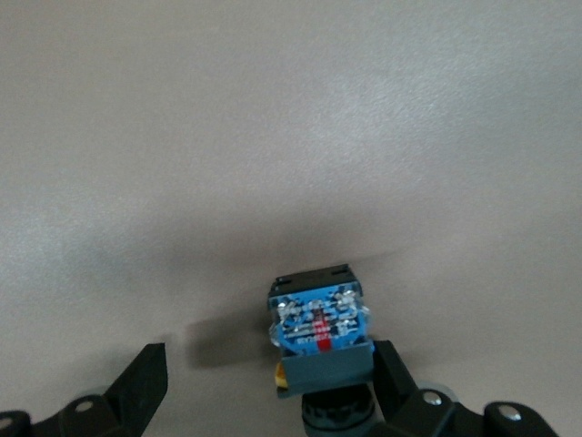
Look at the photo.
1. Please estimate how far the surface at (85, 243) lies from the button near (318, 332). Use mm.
109 mm
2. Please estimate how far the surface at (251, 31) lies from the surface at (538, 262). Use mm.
152 mm
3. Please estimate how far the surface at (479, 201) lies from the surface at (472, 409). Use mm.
92 mm
